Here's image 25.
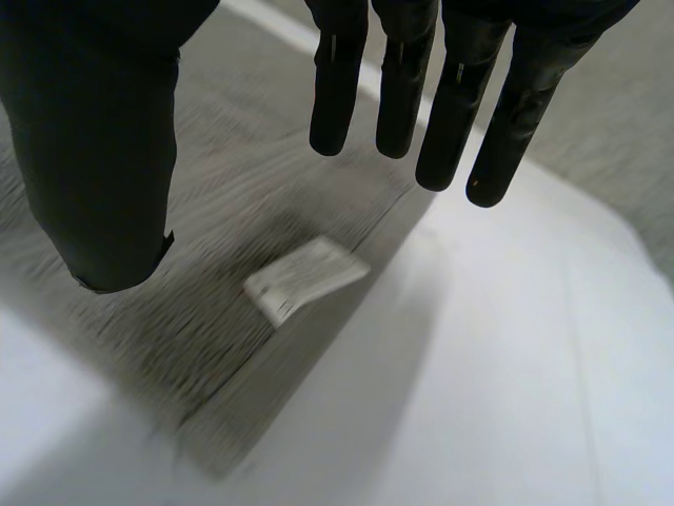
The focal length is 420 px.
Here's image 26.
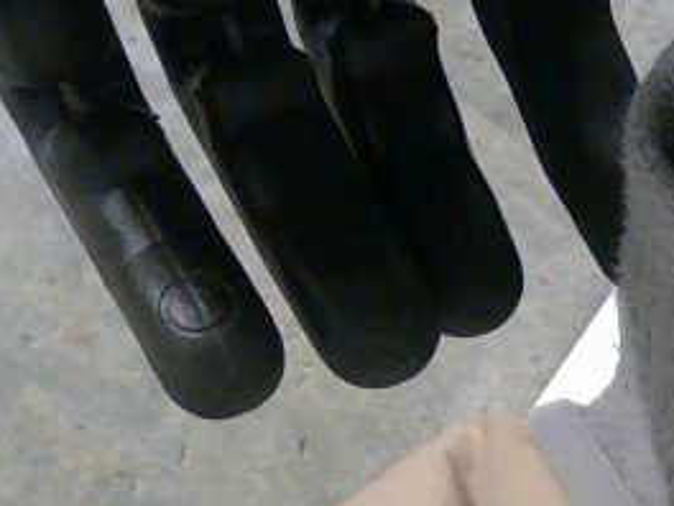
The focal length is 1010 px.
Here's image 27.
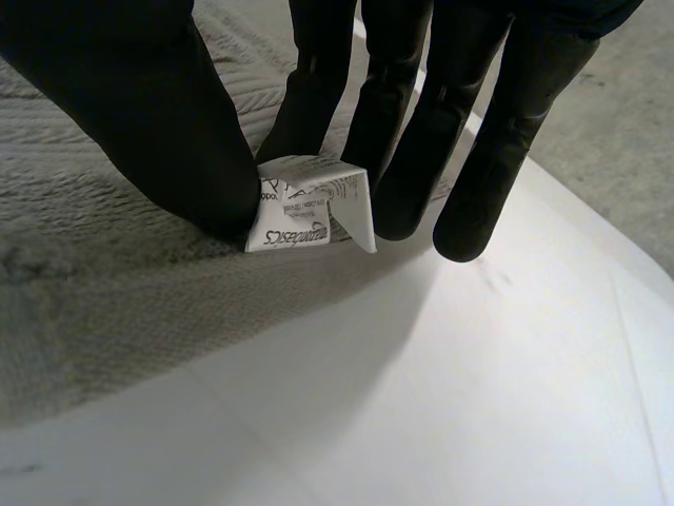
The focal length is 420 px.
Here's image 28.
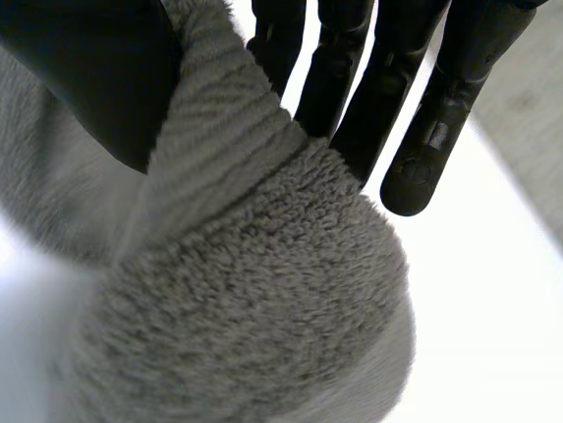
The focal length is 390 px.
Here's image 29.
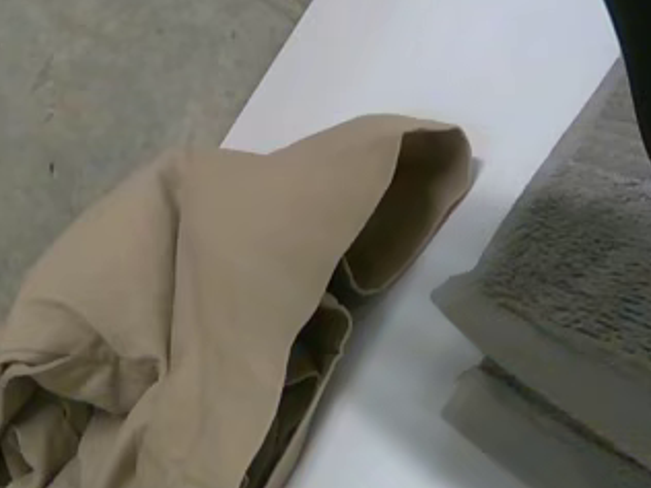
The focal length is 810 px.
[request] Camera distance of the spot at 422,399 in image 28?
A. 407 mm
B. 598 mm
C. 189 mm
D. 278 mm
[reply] D
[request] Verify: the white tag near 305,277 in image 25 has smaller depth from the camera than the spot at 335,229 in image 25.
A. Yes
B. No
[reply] A
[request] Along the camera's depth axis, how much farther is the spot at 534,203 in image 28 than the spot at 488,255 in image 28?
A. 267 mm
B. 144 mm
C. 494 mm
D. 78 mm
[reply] B
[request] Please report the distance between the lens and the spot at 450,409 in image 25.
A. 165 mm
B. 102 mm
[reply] A
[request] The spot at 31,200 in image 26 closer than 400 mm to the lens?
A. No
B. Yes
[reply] A
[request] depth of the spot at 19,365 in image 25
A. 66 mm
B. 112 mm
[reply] B
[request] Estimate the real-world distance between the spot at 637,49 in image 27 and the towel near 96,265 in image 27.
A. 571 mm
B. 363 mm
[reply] A
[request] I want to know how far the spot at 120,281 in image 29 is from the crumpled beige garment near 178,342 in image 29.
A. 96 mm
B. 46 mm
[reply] B
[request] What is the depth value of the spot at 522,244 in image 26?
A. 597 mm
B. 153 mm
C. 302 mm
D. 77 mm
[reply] A
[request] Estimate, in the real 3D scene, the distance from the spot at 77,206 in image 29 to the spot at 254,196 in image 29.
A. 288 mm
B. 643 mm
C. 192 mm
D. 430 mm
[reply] A
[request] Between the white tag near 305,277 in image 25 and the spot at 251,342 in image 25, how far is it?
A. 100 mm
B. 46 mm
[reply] B
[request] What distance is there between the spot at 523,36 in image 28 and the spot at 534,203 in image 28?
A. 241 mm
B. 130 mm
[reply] A
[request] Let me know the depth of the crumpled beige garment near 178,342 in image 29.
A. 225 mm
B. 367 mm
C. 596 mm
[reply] B
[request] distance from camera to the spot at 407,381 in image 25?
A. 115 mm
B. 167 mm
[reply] B
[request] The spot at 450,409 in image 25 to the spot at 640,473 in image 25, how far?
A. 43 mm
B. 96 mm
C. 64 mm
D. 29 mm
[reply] B
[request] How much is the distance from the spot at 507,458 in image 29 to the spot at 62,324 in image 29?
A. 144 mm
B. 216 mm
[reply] B
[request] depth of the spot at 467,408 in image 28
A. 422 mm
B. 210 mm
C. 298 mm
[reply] C
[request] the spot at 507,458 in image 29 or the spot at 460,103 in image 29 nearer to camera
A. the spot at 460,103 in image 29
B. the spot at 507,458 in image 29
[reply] B
